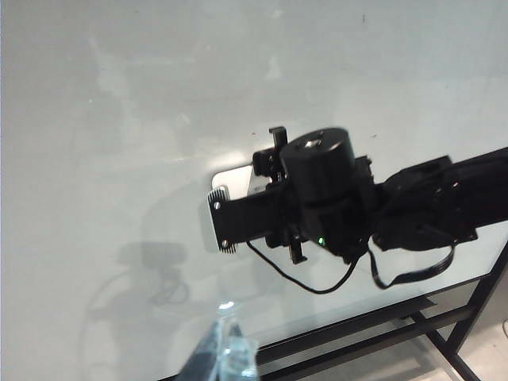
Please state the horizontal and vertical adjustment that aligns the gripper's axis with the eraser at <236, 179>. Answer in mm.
left: 29 mm / down: 157 mm
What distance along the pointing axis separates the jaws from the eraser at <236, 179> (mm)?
397 mm
